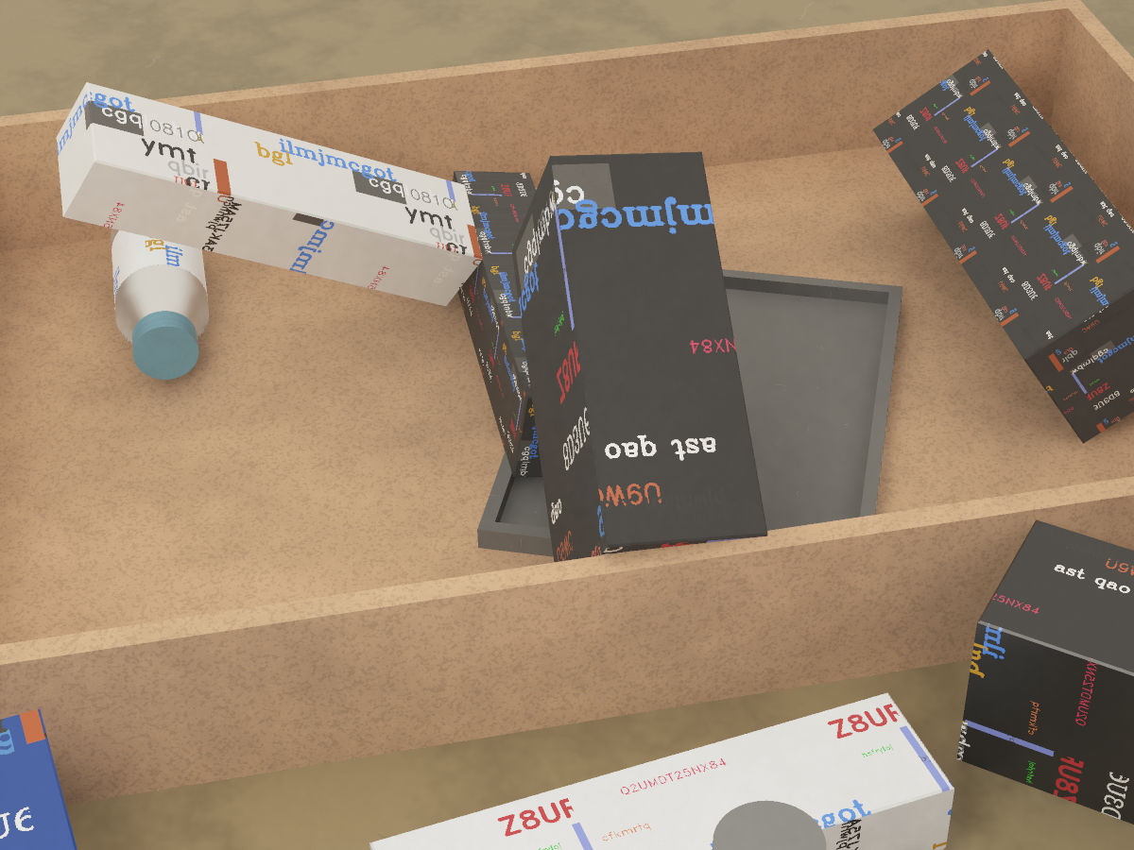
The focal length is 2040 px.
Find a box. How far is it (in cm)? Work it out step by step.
Pixel: (263, 196)
Opposite edges: (56, 144), (482, 258)
Apparent size = sqrt((482 - 56)**2 + (258 - 144)**2) = 441 px
Real size ~ 19.7 cm
Distance from the camera = focal length * real size / apparent size = 2040 * 19.7 / 441 = 91.1 cm
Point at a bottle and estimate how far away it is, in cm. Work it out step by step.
Pixel: (159, 301)
Opposite edges: (114, 305), (207, 300)
Apparent size = sqrt((207 - 114)**2 + (305 - 300)**2) = 93 px
Real size ~ 4.3 cm
Distance from the camera = focal length * real size / apparent size = 2040 * 4.3 / 93 = 94.3 cm
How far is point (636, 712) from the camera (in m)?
0.795
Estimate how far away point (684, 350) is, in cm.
78.1
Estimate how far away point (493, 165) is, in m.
1.087
